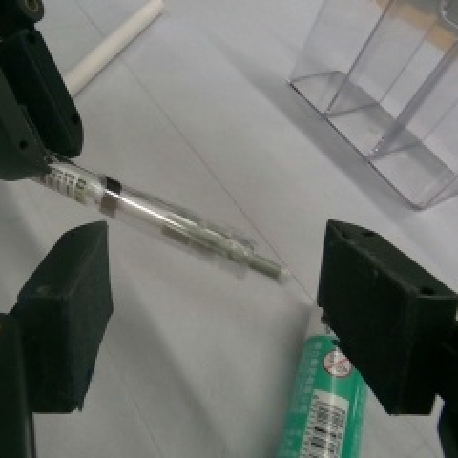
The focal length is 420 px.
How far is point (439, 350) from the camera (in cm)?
7.1
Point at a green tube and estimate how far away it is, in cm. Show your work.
Pixel: (321, 405)
Edge pixels: (296, 381), (364, 398)
Size in the image = √((364 − 296)² + (398 − 381)²) = 70 px
Real size ≈ 2.3 cm
Distance = focal length × real size / size in the image = 420 × 2.3 / 70 = 13.8 cm
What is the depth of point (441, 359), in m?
0.071
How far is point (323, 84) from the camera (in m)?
0.265
